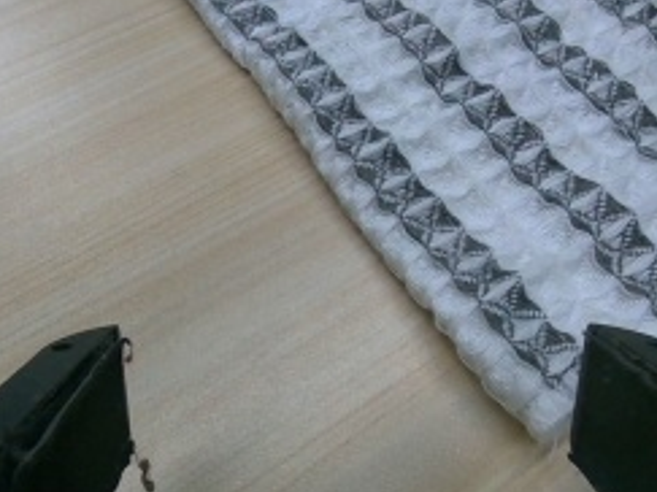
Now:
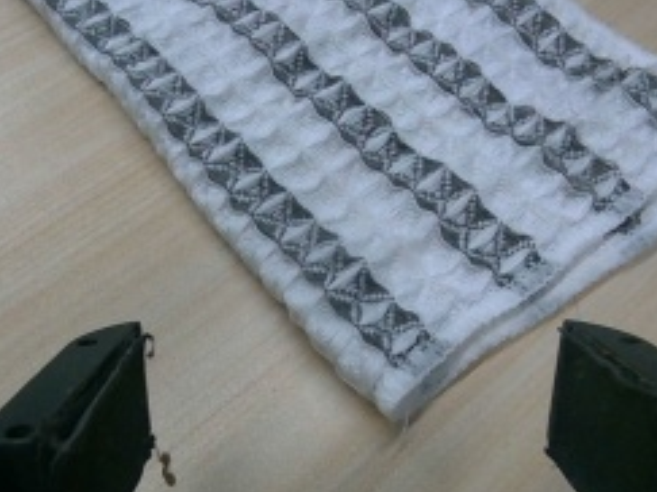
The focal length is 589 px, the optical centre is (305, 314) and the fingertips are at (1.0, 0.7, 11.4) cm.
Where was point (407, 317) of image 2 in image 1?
[560, 338]
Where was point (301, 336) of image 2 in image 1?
[445, 345]
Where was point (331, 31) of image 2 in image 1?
[481, 38]
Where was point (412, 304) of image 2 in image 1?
[564, 325]
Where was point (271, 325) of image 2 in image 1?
[410, 331]
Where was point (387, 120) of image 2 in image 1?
[539, 134]
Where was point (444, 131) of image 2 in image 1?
[596, 150]
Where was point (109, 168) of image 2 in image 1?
[247, 155]
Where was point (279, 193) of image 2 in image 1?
[427, 197]
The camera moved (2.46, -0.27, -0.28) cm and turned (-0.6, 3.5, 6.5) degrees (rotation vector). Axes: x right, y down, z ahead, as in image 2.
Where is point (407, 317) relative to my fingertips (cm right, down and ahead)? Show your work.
Match in image 1: (560, 338)
Lens distortion: small
Without the rotation = (560, 338) rotated by (0.6, -3.5, -6.5) degrees = (519, 305)
Parallax in x = 519 - 407 = 112 px
Pixels from centre = 519 - 305 = 214 px
Depth = (focal length * move right - pixels from centre * move ahead) / parallax = (589 * 2.46 - 214 * (-0.28)) / 112 = (1448.94 - (-59.92)) / 112 = 1508.86 / 112 = 13.5 cm
Right of the camera = (x - centre x) * depth / focal length = (407 - 305) * 13.5 / 589 = 2.3 cm
Down from the camera = (y - centre y) * depth / focal length = (317 - 314) * 13.5 / 589 = 0.1 cm
Offset = (right, down, depth) - fingertips = (2.3, 0.1, 13.5) - (1.0, 0.7, 11.4) = (1.3, -0.6, 2.1) cm
Between the fingers? no
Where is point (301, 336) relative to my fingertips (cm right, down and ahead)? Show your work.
Match in image 1: (445, 345)
Lens distortion: small
Without the rotation = (445, 345) rotated by (0.6, -3.5, -6.5) degrees = (410, 325)
Parallax in x = 410 - 301 = 109 px
Pixels from centre = 410 - 305 = 105 px
Depth = (focal length * move right - pixels from centre * move ahead) / parallax = (589 * 2.46 - 105 * (-0.28)) / 109 = (1448.94 - (-29.4)) / 109 = 1478.34 / 109 = 13.6 cm
Right of the camera = (x - centre x) * depth / focal length = (301 - 305) * 13.6 / 589 = -0.1 cm
Down from the camera = (y - centre y) * depth / focal length = (336 - 314) * 13.6 / 589 = 0.5 cm
Offset = (right, down, depth) - fingertips = (-0.1, 0.5, 13.6) - (1.0, 0.7, 11.4) = (-1.1, -0.2, 2.2) cm
Between the fingers? no
